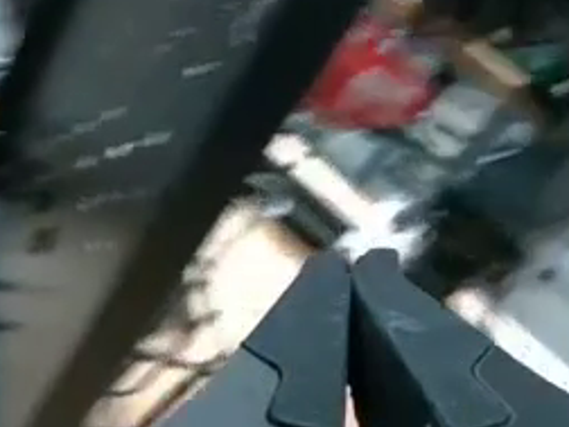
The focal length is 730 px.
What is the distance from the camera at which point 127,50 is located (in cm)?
28.6

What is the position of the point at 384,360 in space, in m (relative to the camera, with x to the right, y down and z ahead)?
(0.011, 0.016, 0.080)

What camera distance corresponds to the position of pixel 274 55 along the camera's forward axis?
16.9 centimetres

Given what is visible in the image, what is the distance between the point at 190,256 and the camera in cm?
19.7

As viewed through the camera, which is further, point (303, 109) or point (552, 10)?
point (552, 10)

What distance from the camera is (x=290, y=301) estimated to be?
88 millimetres

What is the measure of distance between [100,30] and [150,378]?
222mm

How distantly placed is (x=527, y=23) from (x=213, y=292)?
341 millimetres

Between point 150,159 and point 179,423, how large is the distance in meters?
0.167

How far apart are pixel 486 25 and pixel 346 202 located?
505 mm

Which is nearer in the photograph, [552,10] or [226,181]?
[226,181]

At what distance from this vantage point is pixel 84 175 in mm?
285

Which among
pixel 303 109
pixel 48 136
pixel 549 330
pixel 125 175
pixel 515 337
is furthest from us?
pixel 549 330

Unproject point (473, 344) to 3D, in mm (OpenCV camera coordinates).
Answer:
(19, 13, 76)

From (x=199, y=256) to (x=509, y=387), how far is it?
0.452 ft

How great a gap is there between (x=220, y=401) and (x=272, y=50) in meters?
0.117

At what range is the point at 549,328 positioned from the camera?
2.929 m

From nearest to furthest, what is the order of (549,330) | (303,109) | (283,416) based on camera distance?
(283,416) < (303,109) < (549,330)

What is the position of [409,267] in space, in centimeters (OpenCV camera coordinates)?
(11.2, 4.8, 66.3)

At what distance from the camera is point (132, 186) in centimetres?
22.9

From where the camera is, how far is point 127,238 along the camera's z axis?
0.697 ft

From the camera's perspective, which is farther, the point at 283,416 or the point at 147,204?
the point at 147,204

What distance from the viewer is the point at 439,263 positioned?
645 mm
